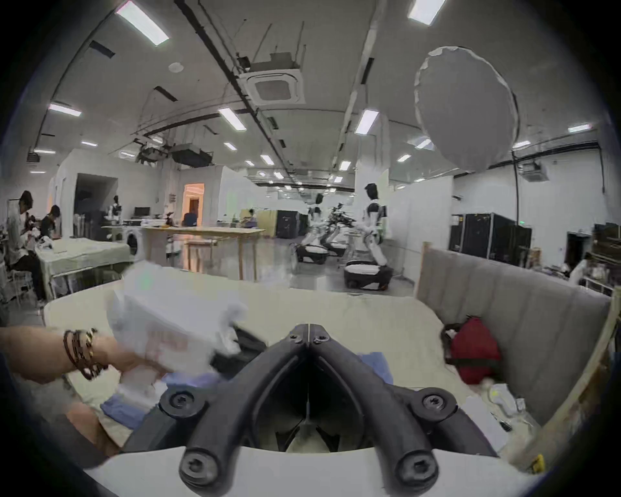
Can you tell me whether the point at (316, 112) or the point at (405, 197) is closer to the camera?
a: the point at (316, 112)
b: the point at (405, 197)
b: the point at (405, 197)
Please compare the point at (305, 320) and the point at (227, 184) and say which is nearer to the camera.
a: the point at (305, 320)
b: the point at (227, 184)
a: the point at (305, 320)
How far does the camera sit from the point at (381, 281)?
a: 0.75 m
b: 0.41 m
c: 2.41 m
d: 1.34 m
c: 2.41 m
Please identify which of the point at (334, 283) and the point at (291, 159) is nearest the camera.
a: the point at (291, 159)
b: the point at (334, 283)
b: the point at (334, 283)
